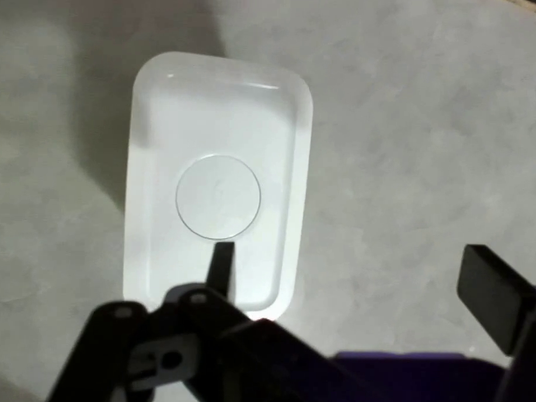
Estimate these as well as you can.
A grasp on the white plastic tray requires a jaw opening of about 0.11 meters.
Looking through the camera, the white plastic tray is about 0.25 meters away.
